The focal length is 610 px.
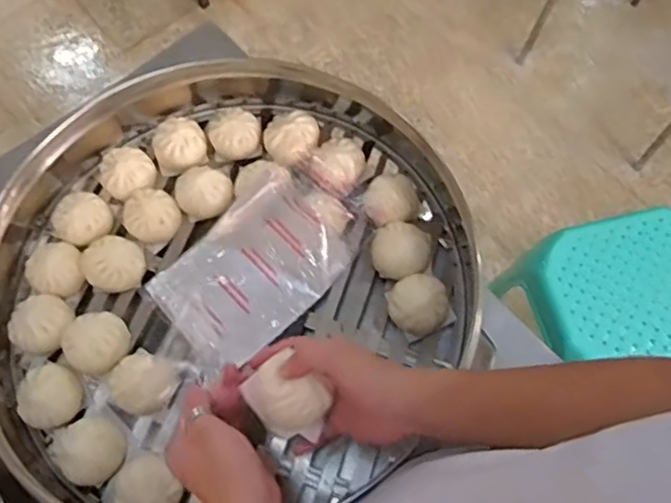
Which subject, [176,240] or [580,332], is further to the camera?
[580,332]

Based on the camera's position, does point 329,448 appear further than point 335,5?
No

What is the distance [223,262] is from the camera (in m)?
0.743

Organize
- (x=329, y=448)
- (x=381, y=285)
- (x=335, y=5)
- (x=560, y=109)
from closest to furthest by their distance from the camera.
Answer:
(x=329, y=448)
(x=381, y=285)
(x=560, y=109)
(x=335, y=5)

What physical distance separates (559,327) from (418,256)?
0.439m

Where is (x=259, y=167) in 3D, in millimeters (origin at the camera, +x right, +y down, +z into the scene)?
(-96, -107, 765)

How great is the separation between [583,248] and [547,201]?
2.630 ft

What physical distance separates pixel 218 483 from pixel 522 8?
2.116 meters

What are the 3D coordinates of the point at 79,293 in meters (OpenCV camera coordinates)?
(-0.312, 0.051, 0.738)

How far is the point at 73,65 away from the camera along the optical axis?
83.72 inches

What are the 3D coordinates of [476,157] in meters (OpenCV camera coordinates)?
(0.447, -0.296, 1.913)

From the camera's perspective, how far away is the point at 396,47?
210.0 centimetres

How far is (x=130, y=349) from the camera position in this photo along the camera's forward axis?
0.707m

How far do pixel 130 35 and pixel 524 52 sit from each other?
1.385 meters

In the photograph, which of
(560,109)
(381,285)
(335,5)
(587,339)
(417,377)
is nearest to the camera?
(417,377)

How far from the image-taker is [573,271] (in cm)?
103.7

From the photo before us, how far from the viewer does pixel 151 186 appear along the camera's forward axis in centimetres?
77.6

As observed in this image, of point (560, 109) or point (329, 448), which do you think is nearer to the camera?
point (329, 448)

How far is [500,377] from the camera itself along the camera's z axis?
1.569ft

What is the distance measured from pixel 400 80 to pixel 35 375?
1644mm

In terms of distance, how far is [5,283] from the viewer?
0.759 meters

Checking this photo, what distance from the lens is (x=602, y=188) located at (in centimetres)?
184.6

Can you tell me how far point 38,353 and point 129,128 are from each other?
33.0 centimetres
